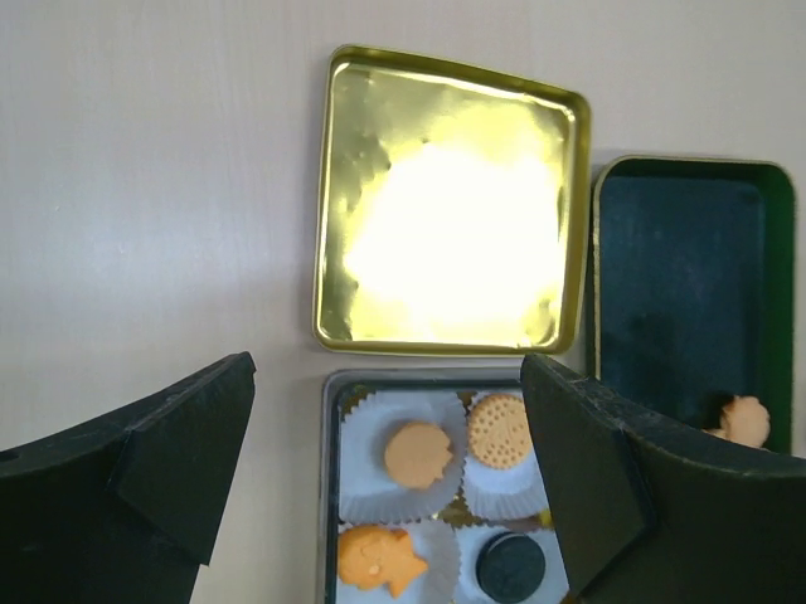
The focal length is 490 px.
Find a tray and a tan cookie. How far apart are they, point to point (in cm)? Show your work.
Tray: at (451, 244), depth ≈ 31.1 cm
Tan cookie: at (499, 437), depth ≈ 31.1 cm
Difference across the image ≈ 12.5 cm
Depth difference = 31.1 - 31.1 = 0.0 cm
Distance = √(difference across the image² + depth difference²) = √(12.5² + 0.0²) = 12.5 cm
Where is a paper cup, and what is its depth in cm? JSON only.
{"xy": [370, 497], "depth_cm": 29.3}
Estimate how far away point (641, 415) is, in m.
0.092
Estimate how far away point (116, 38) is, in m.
0.253
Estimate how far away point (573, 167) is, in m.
0.332
